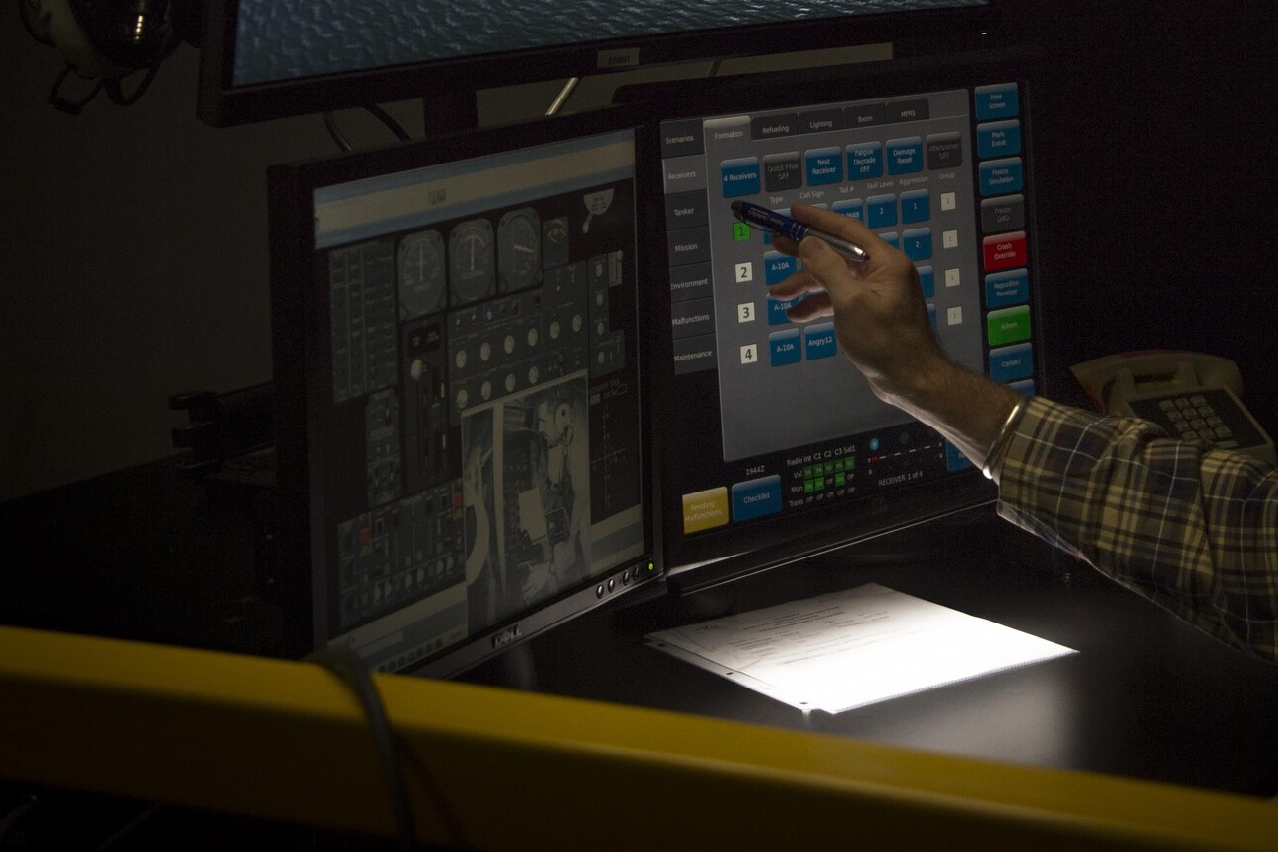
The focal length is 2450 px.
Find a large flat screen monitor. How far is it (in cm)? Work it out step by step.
Location: (461, 389)
Edges: (429, 673), (488, 133)
Apparent size = √((488 − 429)² + (673 − 133)²) = 543 px
True size ≈ 29.0 cm
Depth = focal length × true size ÷ apparent size = 2450 × 29.0 ÷ 543 = 130.8 cm
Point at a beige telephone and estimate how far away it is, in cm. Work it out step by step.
Location: (1178, 397)
Edges: (1073, 365), (1276, 448)
Apparent size = √((1276 − 1073)² + (448 − 365)²) = 219 px
True size ≈ 15.1 cm
Depth = focal length × true size ÷ apparent size = 2450 × 15.1 ÷ 219 = 168.9 cm
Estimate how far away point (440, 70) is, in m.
1.36
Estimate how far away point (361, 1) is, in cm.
130.8
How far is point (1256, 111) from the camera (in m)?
1.85
